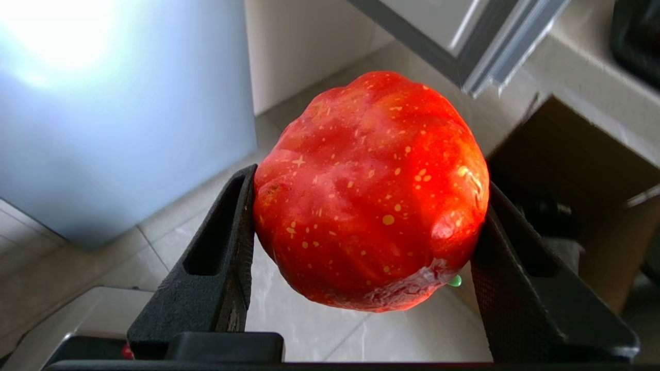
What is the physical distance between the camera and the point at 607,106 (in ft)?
1.245

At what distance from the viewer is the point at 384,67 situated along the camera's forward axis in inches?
58.89

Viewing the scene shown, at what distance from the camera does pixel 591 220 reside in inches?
39.52
